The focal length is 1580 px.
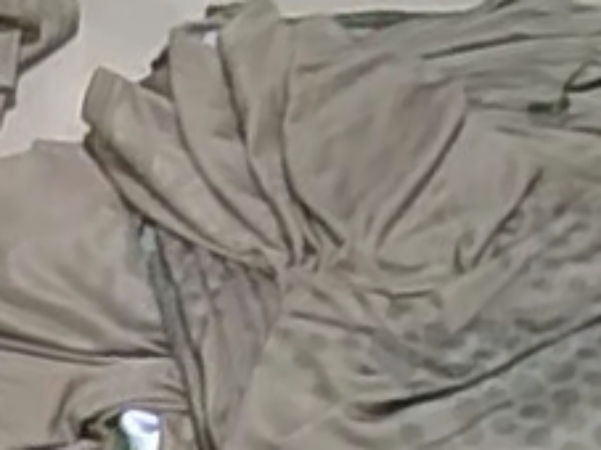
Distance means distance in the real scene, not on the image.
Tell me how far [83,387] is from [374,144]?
8.14 inches

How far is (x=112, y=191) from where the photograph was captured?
2.811 ft

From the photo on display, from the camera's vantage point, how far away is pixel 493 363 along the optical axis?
747mm

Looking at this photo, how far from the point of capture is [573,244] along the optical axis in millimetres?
809

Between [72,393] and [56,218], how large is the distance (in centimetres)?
12.5

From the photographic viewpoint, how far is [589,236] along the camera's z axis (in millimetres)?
811

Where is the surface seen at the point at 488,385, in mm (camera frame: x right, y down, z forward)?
(87, 74, 736)

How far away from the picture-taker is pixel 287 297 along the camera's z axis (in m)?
0.754

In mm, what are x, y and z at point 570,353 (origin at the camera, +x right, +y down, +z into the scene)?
(129, 61, 755)

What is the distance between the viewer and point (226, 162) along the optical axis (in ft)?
2.709

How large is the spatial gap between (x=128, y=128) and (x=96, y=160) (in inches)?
1.05

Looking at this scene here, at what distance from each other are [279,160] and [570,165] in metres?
0.169

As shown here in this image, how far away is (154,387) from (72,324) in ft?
0.216

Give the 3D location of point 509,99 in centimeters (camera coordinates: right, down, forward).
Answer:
(11.9, -7.1, 89.9)

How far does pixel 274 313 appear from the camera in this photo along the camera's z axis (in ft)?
2.440

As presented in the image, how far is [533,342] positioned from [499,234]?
0.085 m

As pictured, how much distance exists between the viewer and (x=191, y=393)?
29.05 inches

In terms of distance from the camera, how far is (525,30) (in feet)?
3.099
